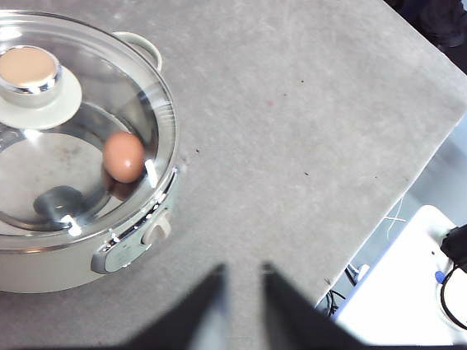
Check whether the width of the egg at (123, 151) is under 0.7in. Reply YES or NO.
NO

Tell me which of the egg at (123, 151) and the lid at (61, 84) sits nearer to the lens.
the lid

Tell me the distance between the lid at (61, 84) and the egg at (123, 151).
around 4.1in

